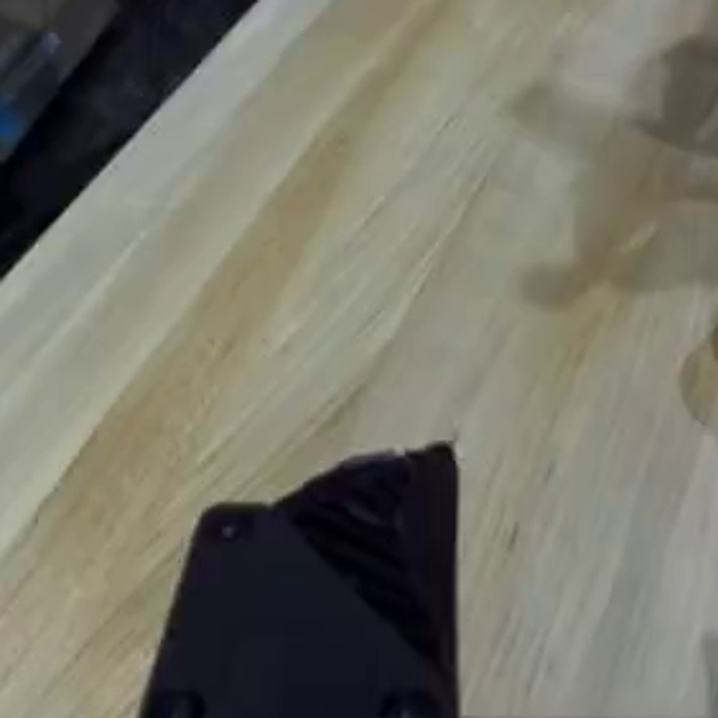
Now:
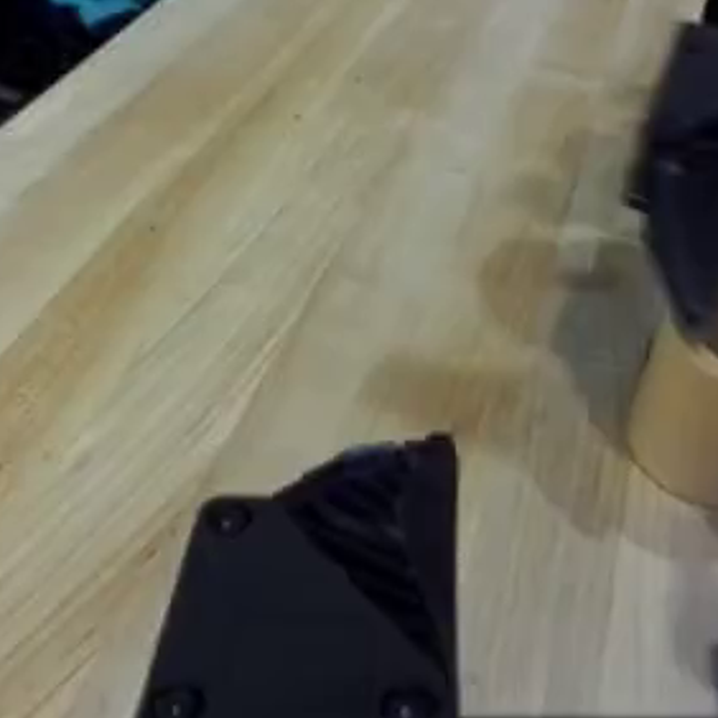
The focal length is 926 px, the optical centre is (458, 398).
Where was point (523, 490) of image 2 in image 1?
[629, 385]
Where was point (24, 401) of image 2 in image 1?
[245, 293]
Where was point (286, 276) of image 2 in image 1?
[449, 185]
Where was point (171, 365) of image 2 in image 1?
[354, 266]
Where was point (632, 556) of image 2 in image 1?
[712, 446]
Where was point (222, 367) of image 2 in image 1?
[394, 269]
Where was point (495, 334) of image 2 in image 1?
[623, 243]
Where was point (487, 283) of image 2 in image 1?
[623, 193]
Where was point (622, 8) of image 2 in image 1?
out of view
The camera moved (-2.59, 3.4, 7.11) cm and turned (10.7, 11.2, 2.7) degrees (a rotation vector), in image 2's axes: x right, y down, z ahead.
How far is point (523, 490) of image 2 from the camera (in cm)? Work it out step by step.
Same point in image 1: (629, 385)
Lens distortion: small
Without the rotation = (629, 385) rotated by (-10.7, -11.2, -2.7) degrees = (450, 555)
Disparity in x = 450 - 523 = -73 px
Pixels from centre = 450 - 458 = -8 px
Depth = (focal length * move right - pixels from centre * move ahead) / disparity = (926 * (-2.59) - (-8) * 7.11) / (-73) = (-2398.34 - (-56.88)) / (-73) = -2341.46 / (-73) = 32.1 cm
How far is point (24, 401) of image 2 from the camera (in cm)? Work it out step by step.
Same point in image 1: (245, 293)
Lens distortion: small
Without the rotation = (245, 293) rotated by (-10.7, -11.2, -2.7) degrees = (42, 481)
Disparity in y = 481 - 401 = 80 px
Pixels from centre = 481 - 398 = 83 px
Depth = (focal length * move down - pixels from centre * move ahead) / disparity = (926 * 3.4 - 83 * 7.11) / 80 = (3148.4 - 590.13) / 80 = 2558.27 / 80 = 32.0 cm
